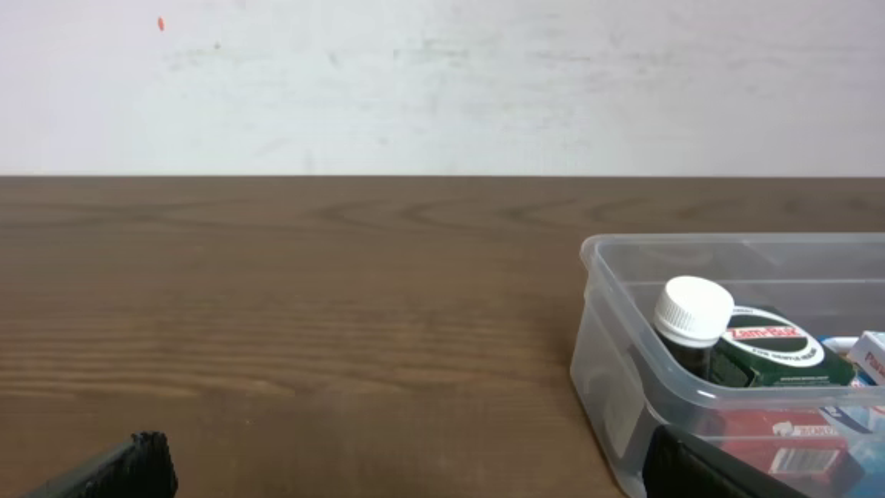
From the tips of the fingers, how far forward along the approach axis is the dark green Zam-Buk ointment box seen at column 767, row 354?
[A] 8.0 centimetres
[B] 14.8 centimetres
[B]
How much approach distance remains between the fingertips and the container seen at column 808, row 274?
[A] 22.3 centimetres
[B] 45.0 centimetres
[C] 31.7 centimetres
[A]
Exercise: find the lateral displacement from the fingertips to the container.
[A] 27.1 centimetres to the right
[B] 27.1 centimetres to the left
[A]
Must the end effector translate rightward to align with the dark green Zam-Buk ointment box?
[A] Yes
[B] No
[A]
I need to know whether the white cap is less than 10 centimetres from the hand's fingertips.
[A] Yes
[B] No
[B]
